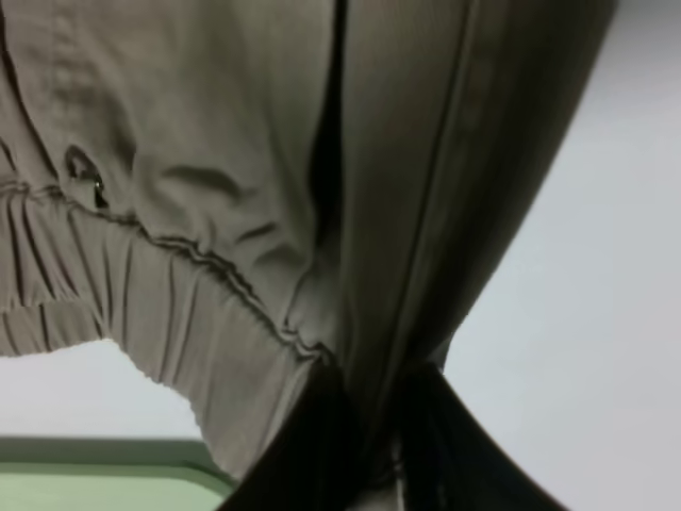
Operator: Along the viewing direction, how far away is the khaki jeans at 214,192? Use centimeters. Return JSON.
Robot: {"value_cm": 22.8}
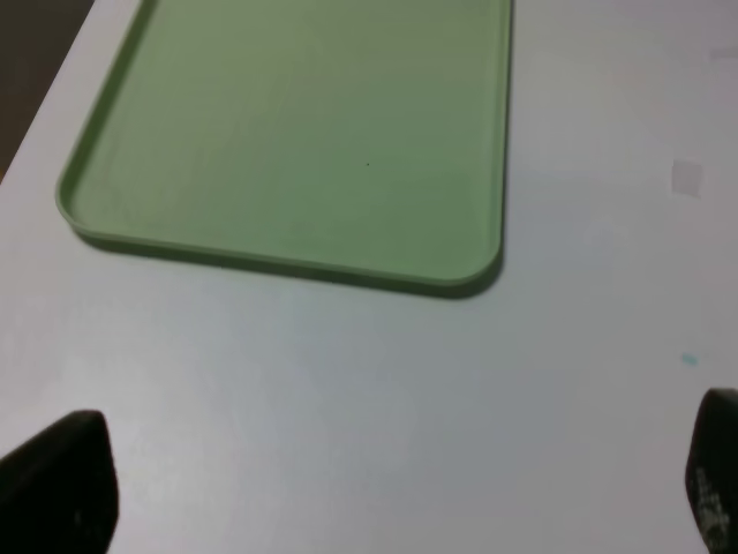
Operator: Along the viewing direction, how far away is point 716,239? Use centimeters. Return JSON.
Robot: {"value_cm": 43.8}
